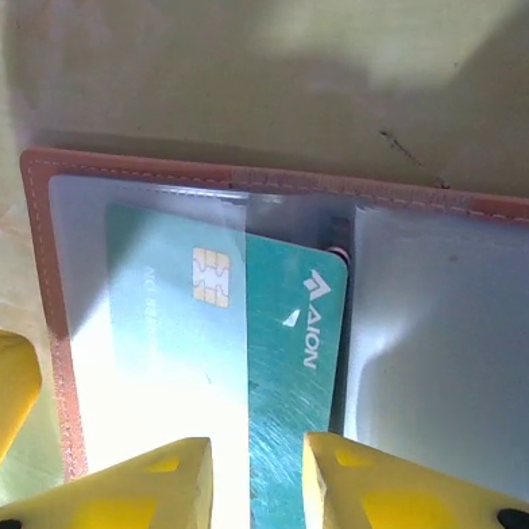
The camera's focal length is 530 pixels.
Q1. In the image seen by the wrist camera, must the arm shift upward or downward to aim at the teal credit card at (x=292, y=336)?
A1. up

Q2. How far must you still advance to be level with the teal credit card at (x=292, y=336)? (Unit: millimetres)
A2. ~15 mm

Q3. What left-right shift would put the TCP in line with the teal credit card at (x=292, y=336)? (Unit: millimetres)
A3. right: 7 mm

